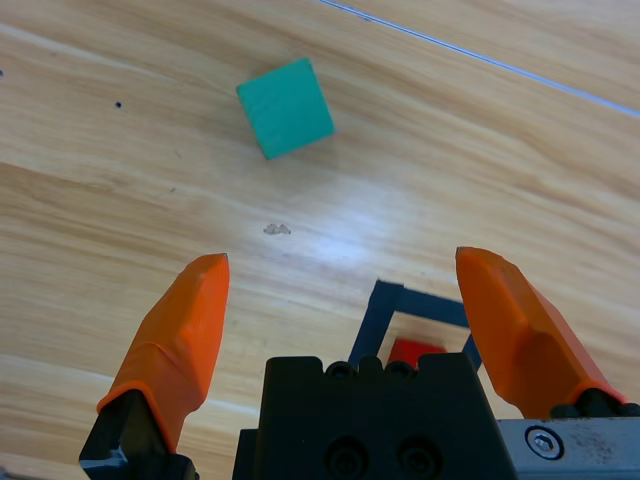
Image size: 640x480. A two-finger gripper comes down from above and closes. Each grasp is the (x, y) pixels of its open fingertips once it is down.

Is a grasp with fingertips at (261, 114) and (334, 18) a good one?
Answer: No

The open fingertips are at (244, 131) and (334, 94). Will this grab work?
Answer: Yes

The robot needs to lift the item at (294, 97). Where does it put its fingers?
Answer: [[239, 131], [338, 90]]

